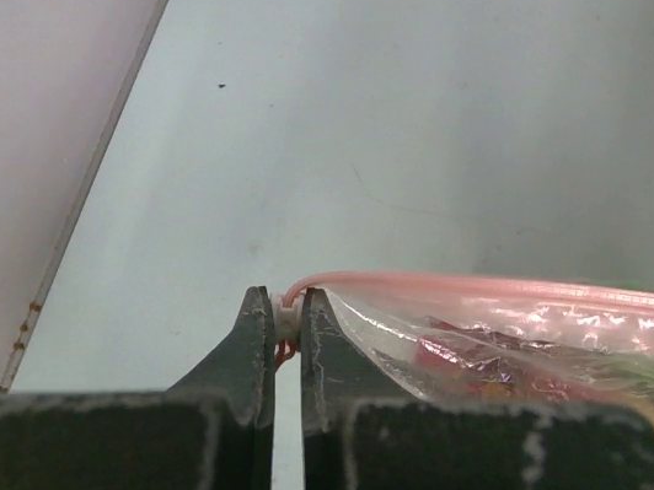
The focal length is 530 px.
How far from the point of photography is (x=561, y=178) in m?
0.402

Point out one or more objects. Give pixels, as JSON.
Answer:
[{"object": "bag", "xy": [634, 346]}]

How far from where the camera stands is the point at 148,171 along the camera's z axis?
0.463 m

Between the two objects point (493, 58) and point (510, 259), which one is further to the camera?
point (493, 58)

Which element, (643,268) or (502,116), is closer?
(643,268)

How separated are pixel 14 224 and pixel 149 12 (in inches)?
9.55

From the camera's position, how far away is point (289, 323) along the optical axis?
0.416 feet

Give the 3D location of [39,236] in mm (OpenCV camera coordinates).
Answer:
(-267, -8, 477)

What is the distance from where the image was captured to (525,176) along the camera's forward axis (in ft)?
1.332

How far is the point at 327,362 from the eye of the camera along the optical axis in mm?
95

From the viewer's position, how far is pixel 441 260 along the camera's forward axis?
0.401 m

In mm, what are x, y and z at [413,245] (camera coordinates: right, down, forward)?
(65, 0, 408)

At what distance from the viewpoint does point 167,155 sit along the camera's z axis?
46.3cm

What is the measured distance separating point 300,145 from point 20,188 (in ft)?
0.835

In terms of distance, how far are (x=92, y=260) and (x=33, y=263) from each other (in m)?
0.069

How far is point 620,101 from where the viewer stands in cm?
40.8

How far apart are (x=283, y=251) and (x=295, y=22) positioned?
8.34 inches
